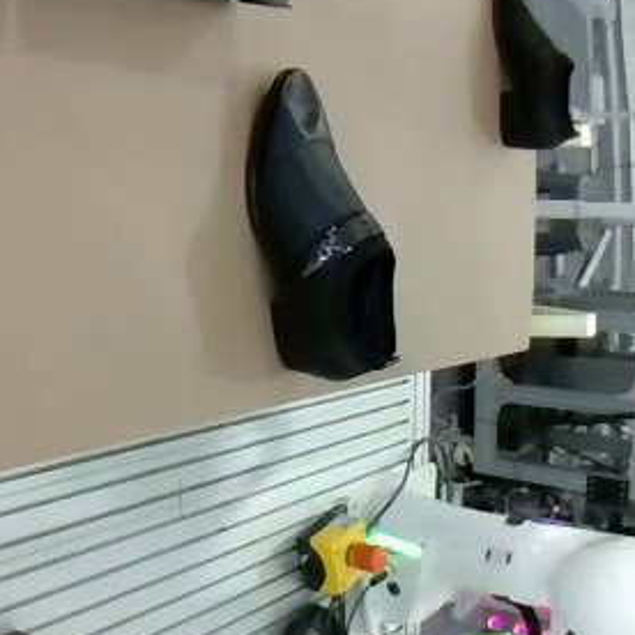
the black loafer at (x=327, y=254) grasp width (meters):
0.098
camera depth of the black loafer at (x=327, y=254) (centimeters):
67.3
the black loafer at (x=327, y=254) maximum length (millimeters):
270
